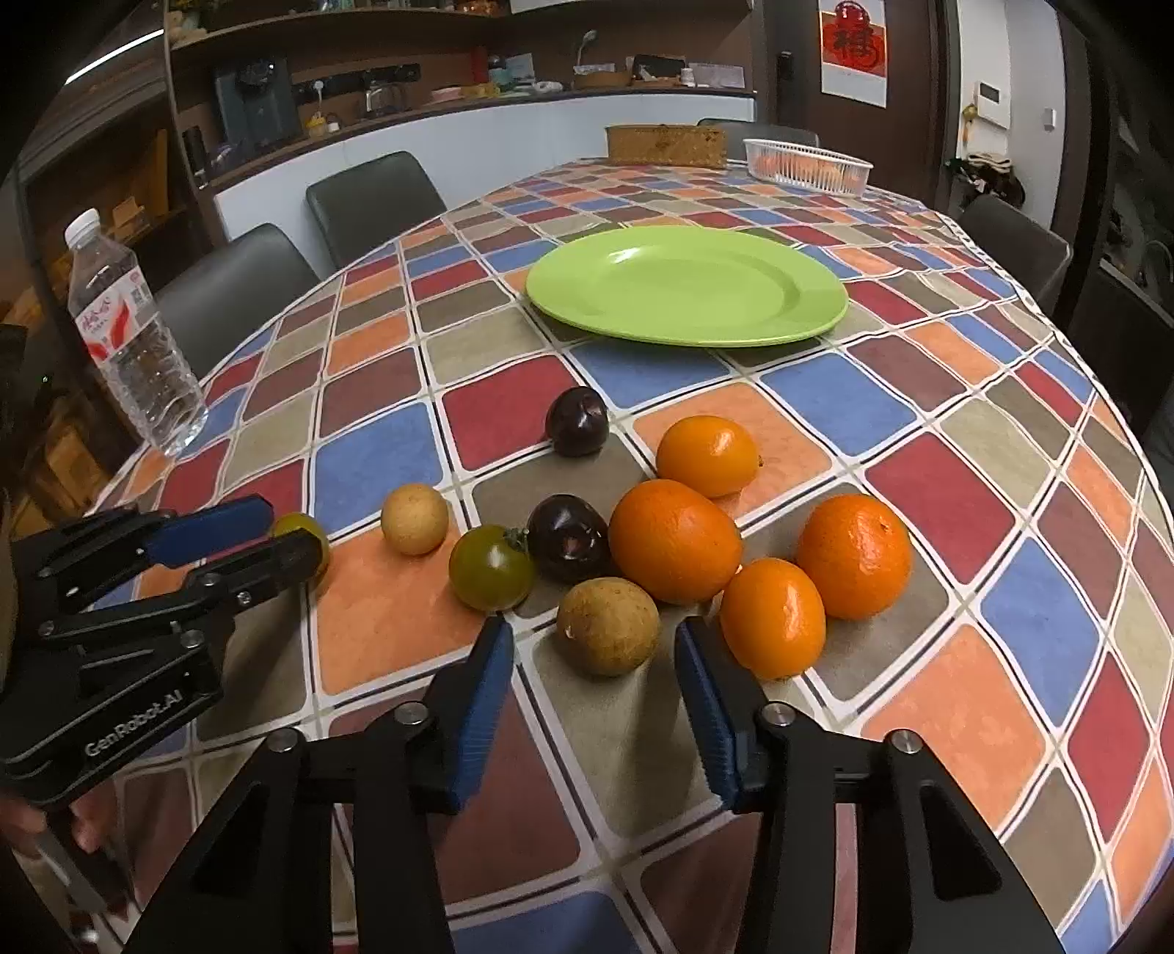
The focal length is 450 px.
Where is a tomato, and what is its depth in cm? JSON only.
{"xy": [491, 568], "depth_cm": 13.4}
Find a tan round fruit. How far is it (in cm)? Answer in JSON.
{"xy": [609, 624], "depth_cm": 11.6}
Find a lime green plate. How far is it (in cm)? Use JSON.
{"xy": [698, 286], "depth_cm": 28.7}
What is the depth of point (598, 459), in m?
0.189
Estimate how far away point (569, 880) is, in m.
0.090
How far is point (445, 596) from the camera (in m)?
0.152
